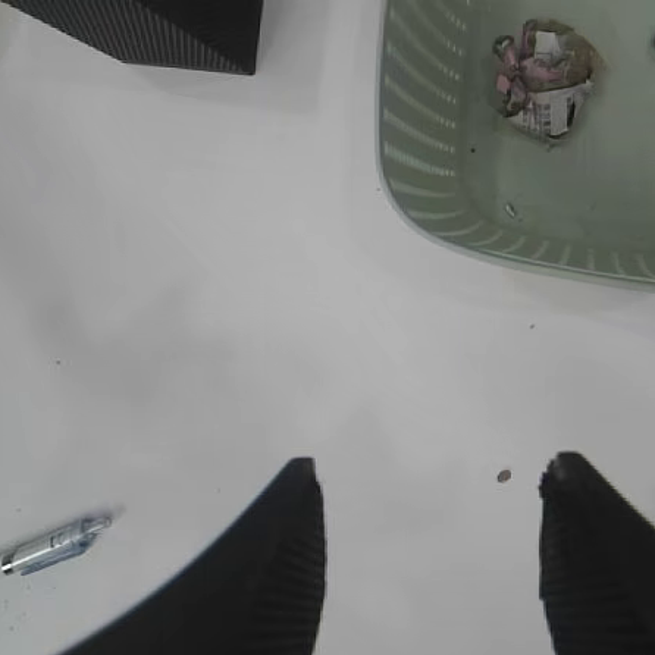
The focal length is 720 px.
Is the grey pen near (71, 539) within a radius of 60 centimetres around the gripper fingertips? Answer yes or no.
Yes

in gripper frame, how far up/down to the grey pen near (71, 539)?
Down by 17.8 centimetres

